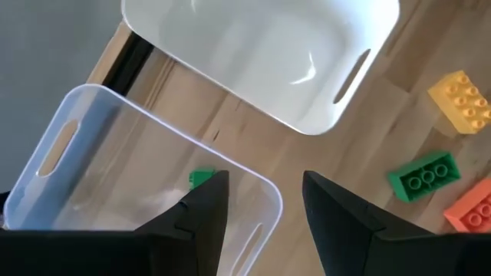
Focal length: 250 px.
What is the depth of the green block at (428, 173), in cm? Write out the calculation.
Real size ≈ 7.0 cm
Opposite edges: (394, 190), (454, 161)
Size in pixels = √((454 - 394)² + (190 - 161)²) = 67 px
Depth = focal length · real size / size in pixels = 250 · 7.0 / 67 = 26.1 cm
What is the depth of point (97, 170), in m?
0.272
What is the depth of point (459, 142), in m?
0.289
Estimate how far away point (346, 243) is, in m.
0.072
